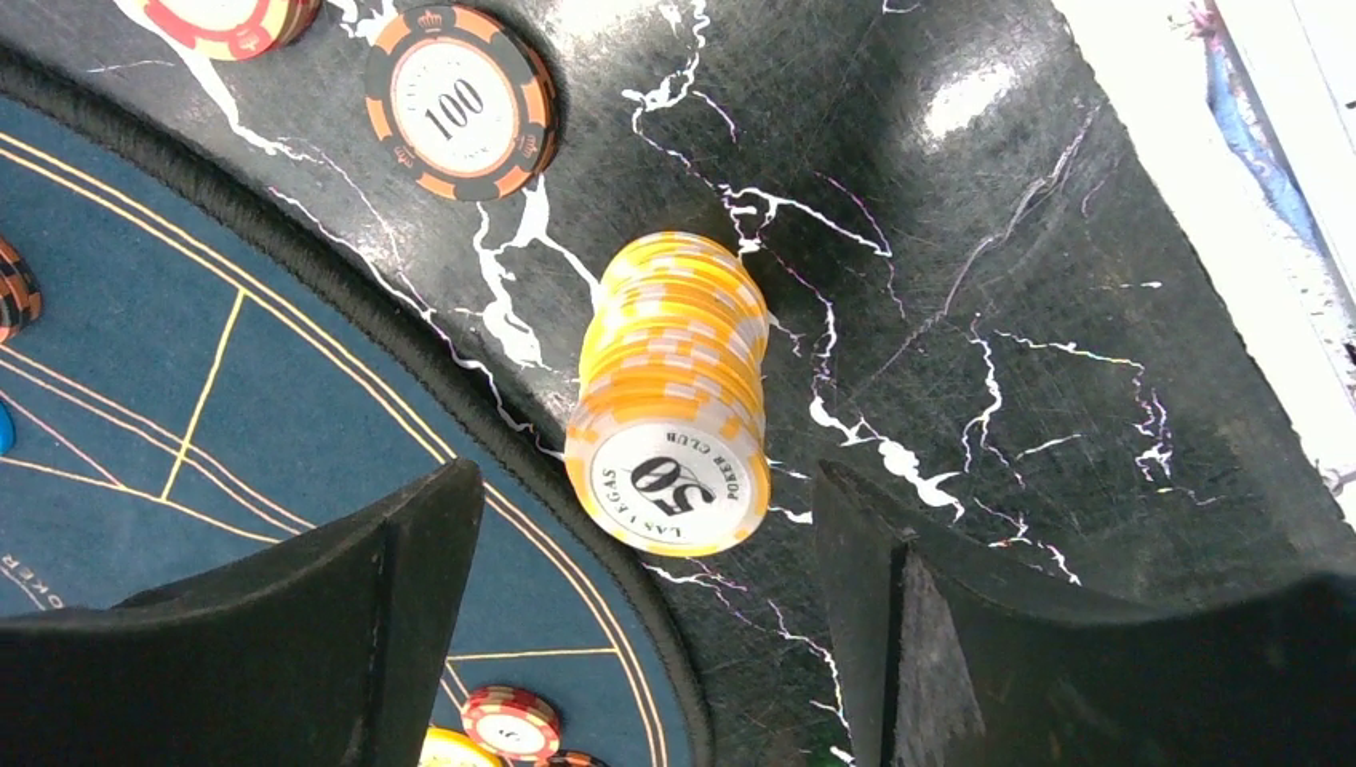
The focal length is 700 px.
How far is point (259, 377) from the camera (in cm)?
20.2
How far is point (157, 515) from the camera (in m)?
0.247
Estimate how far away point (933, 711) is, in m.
0.079
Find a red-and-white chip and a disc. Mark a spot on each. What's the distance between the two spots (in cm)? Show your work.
Red-and-white chip: at (510, 719), depth ≈ 27.2 cm
Disc: at (459, 79), depth ≈ 14.2 cm
Difference in the image plane ≈ 19.5 cm
Depth difference = 27.2 - 14.2 = 13.0 cm
Distance = √(difference in the image plane² + depth difference²) = √(19.5² + 13.0²) = 23.4 cm
